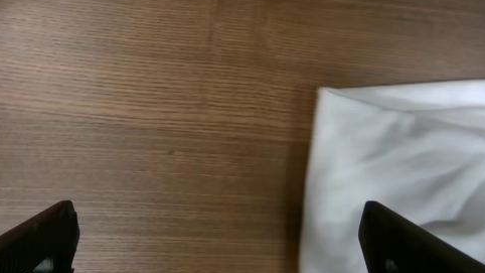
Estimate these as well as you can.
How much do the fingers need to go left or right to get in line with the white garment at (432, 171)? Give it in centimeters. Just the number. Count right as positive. +16.7
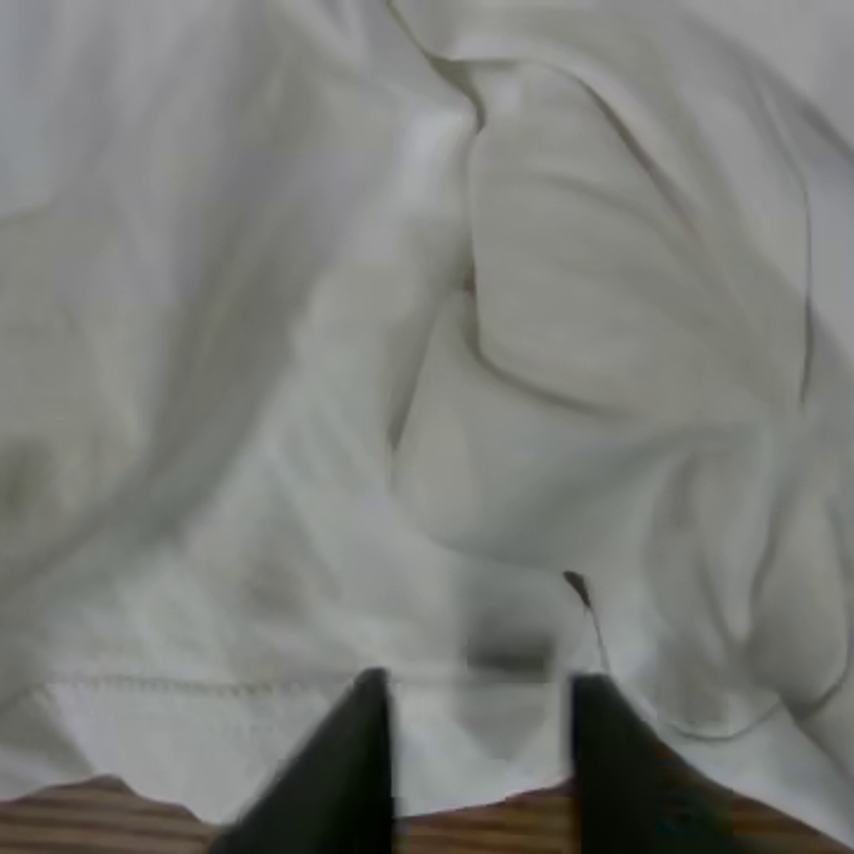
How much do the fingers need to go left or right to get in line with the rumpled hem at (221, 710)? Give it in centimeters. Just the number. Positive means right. -4.9
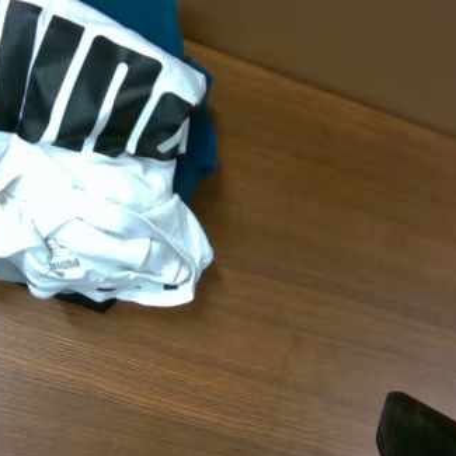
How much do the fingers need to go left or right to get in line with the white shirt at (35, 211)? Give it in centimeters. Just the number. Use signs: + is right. -8.3
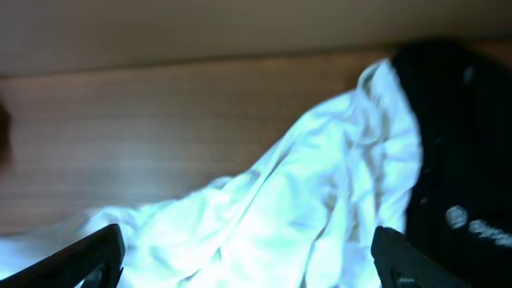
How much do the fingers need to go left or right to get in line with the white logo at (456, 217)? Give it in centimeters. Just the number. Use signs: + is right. +22.0
